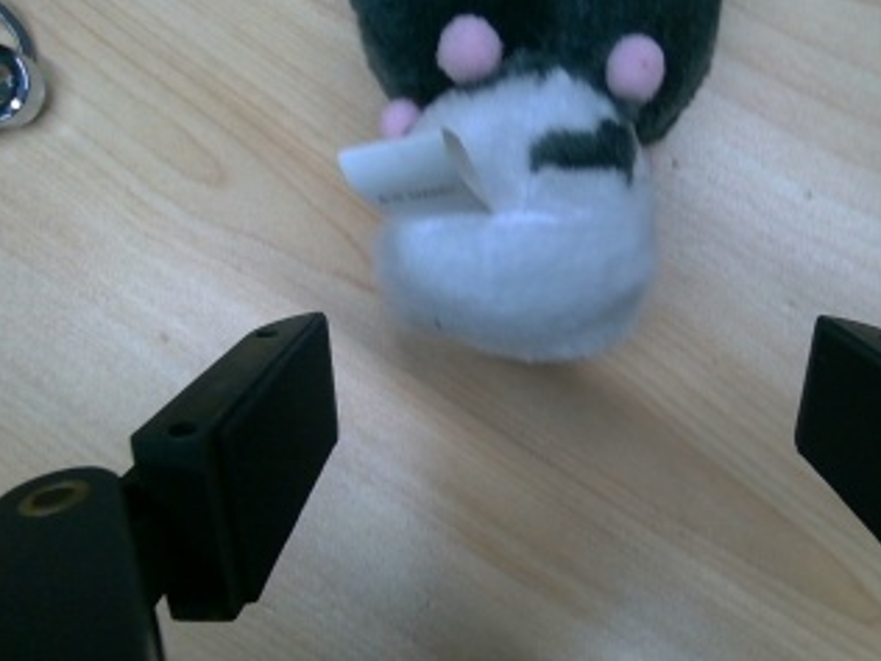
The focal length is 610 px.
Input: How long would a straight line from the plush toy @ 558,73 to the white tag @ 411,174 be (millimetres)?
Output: 33 millimetres
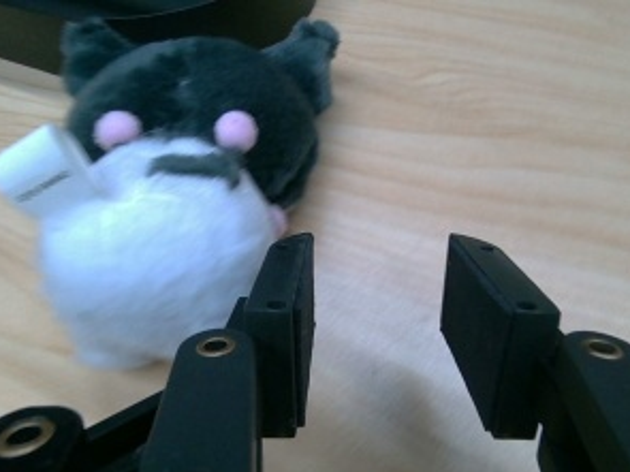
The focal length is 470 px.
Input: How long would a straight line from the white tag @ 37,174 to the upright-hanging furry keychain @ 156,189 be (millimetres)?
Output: 21 millimetres
